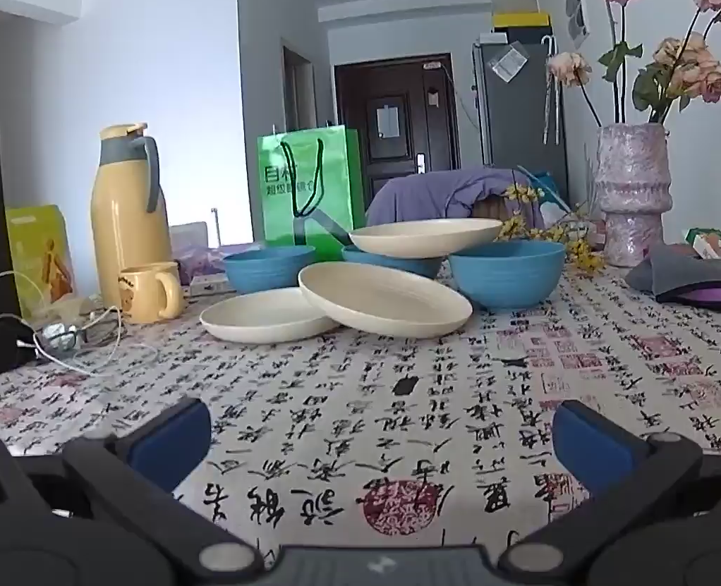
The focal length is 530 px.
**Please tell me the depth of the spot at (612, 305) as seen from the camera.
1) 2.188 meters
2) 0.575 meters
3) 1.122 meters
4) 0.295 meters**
2)

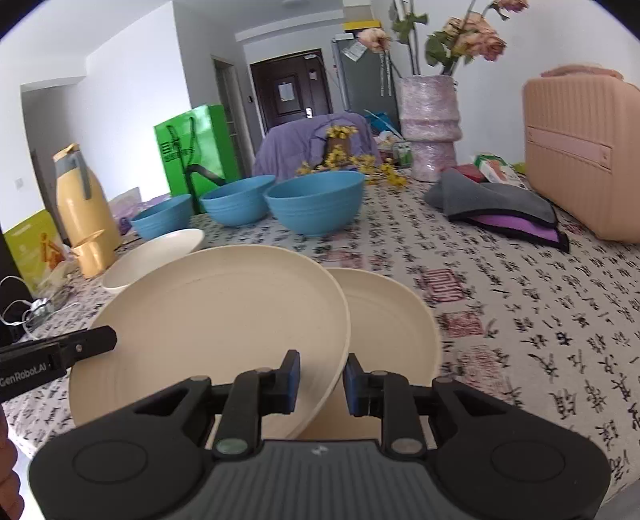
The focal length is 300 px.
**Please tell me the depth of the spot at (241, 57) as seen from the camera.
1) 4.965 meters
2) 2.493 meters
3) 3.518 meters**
3)

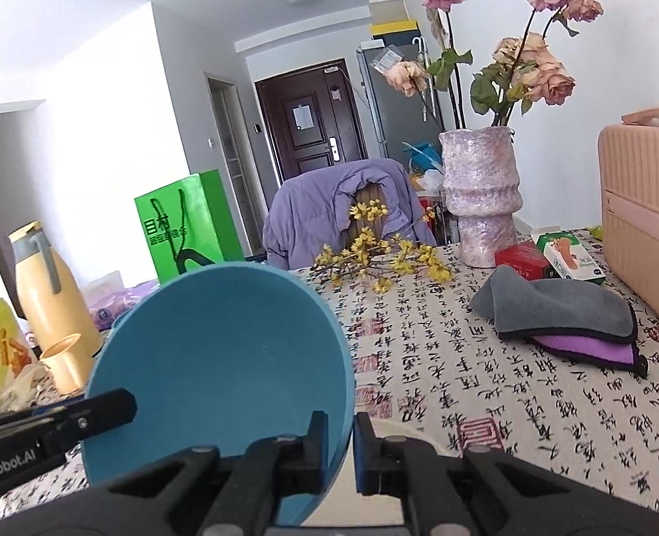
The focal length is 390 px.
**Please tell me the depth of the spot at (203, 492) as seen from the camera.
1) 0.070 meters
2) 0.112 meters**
1)

